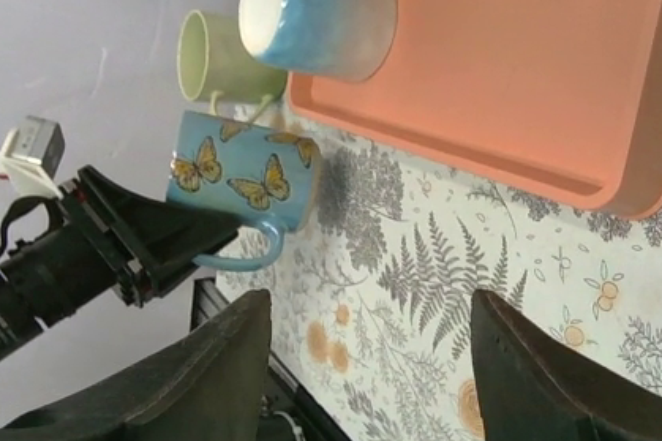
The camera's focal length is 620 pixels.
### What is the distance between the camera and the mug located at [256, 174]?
About 488 millimeters.

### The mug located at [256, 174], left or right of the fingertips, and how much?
93 millimeters to the left.

